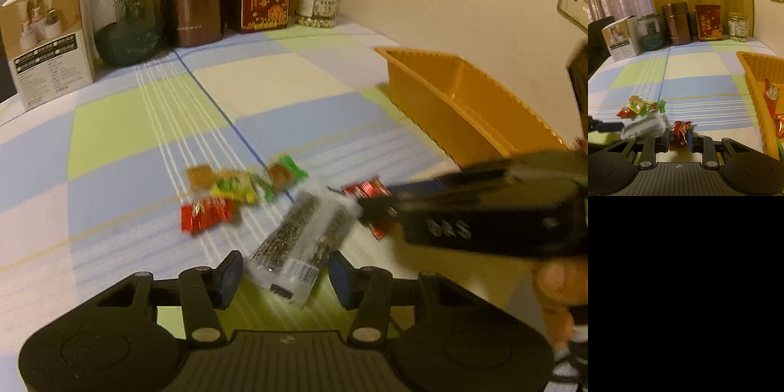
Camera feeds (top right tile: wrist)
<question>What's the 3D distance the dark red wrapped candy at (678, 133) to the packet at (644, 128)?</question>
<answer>about 5.9 centimeters</answer>
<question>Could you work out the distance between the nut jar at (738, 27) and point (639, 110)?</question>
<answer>about 49.3 centimeters</answer>
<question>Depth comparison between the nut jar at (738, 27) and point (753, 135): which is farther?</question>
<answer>the nut jar at (738, 27)</answer>
